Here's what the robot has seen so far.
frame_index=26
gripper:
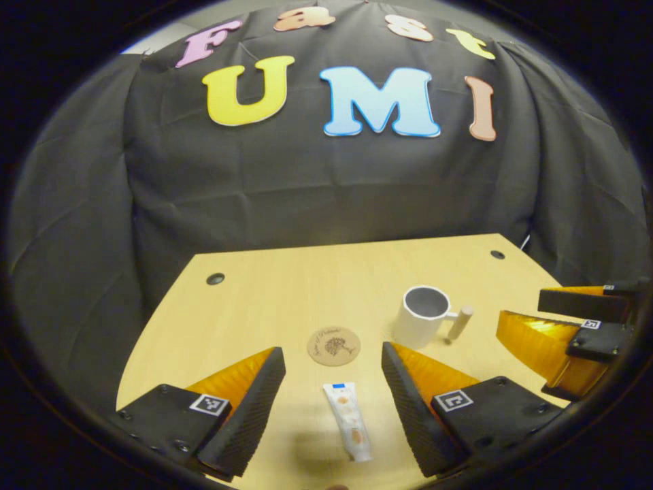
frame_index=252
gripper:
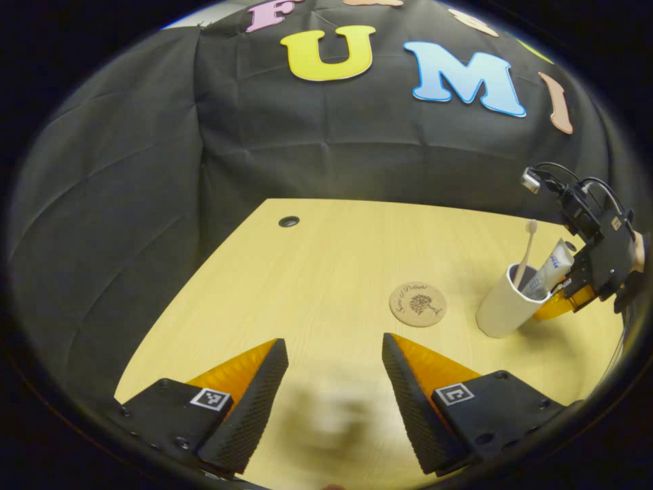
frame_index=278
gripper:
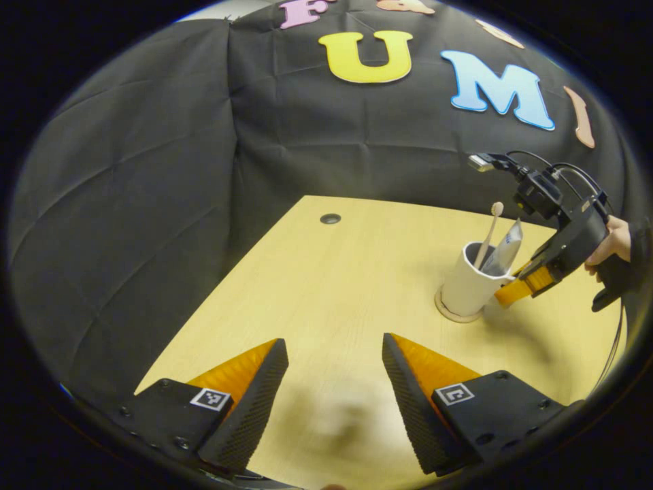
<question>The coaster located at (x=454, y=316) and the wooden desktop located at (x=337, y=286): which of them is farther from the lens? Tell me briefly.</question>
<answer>The wooden desktop, it's more distant.</answer>
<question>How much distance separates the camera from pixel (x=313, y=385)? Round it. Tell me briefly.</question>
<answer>Around 0.25 meters.</answer>
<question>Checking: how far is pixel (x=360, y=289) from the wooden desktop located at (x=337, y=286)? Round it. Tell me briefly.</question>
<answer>Roughly 0.04 meters.</answer>
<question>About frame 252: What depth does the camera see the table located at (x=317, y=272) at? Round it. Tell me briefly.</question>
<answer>Approximately 0.43 meters.</answer>
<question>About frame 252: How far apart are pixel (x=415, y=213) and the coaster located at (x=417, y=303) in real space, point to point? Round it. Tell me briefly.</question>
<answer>Close to 0.36 meters.</answer>
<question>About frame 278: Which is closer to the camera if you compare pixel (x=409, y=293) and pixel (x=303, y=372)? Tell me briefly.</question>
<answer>Pretty sure it's pixel (x=303, y=372).</answer>
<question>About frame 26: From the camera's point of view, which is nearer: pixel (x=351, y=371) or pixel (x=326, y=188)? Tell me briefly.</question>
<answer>Closer: pixel (x=351, y=371)</answer>
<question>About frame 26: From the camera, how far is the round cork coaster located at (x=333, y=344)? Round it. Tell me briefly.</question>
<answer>0.35 meters from the camera.</answer>
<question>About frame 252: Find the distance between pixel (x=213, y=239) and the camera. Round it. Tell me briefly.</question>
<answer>Somewhere near 1.02 meters.</answer>
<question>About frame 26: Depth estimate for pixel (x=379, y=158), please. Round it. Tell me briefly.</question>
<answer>That's 0.71 meters.</answer>
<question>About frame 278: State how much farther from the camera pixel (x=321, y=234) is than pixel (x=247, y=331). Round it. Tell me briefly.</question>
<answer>Pixel (x=321, y=234) sits 0.25 meters further back.</answer>
